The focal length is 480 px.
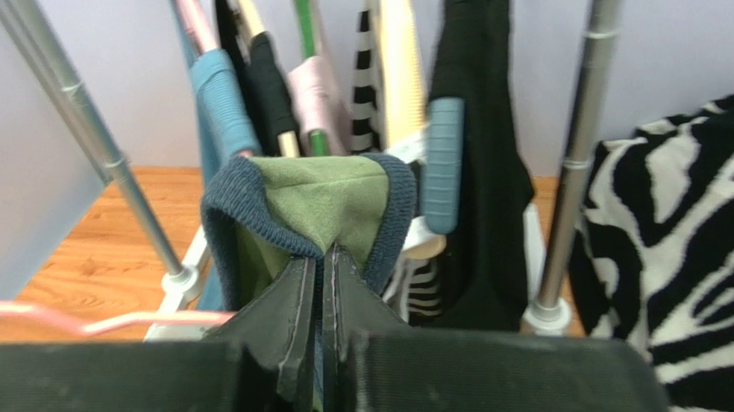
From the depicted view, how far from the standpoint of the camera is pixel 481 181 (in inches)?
11.83

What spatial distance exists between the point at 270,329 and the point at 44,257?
937 millimetres

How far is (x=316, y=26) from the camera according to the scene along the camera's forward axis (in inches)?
13.30

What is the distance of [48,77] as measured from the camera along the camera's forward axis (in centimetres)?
82.6

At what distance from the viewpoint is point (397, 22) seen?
0.279 m

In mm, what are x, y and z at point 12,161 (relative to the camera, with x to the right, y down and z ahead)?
(-631, -80, 788)

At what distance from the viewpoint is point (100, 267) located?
77.4 cm

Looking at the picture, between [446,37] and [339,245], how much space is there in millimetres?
156

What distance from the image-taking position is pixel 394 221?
15.5 cm

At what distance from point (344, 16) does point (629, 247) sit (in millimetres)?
465

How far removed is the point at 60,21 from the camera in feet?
2.505

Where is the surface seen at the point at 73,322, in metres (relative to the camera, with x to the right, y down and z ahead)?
(-0.431, 0.172, 0.663)

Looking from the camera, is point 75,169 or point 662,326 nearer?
point 662,326

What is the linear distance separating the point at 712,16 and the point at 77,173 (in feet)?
3.490

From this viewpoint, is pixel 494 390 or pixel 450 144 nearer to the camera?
pixel 494 390

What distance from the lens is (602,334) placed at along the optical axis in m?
0.580

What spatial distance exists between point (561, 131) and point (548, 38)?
0.151m

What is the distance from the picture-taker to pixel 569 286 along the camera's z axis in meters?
0.648

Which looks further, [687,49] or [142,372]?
[687,49]

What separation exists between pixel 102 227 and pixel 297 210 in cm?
85.5

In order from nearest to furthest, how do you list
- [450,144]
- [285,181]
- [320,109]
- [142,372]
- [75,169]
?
[142,372] < [285,181] < [450,144] < [320,109] < [75,169]

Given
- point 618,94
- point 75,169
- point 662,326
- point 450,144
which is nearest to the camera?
point 450,144

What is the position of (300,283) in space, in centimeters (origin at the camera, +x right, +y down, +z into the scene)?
(-1.5, 1.7, 10.8)
